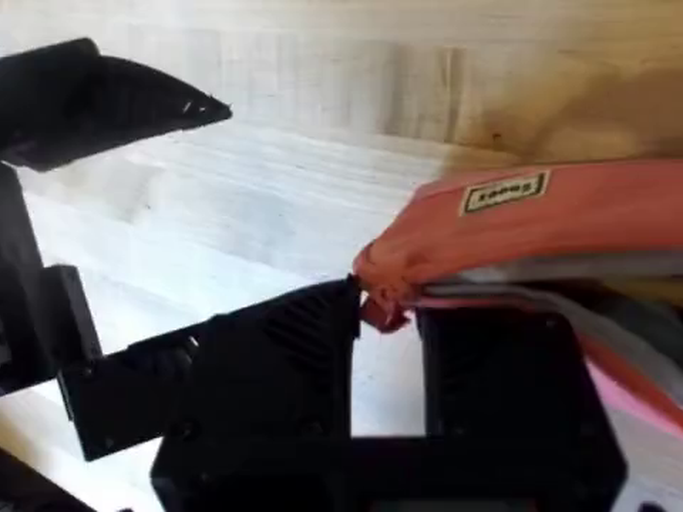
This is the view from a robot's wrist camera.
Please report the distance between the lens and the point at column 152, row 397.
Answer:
230 millimetres
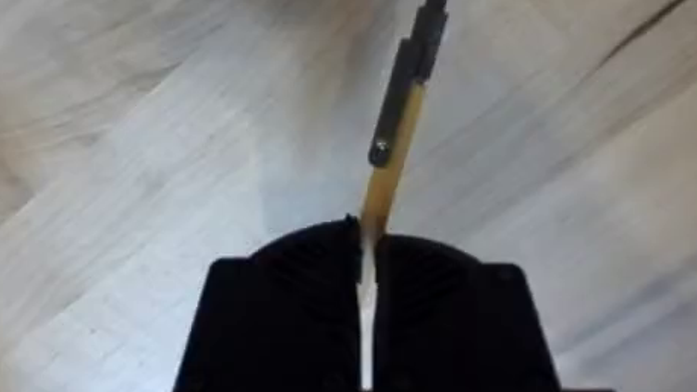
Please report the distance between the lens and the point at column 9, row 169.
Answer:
235 millimetres
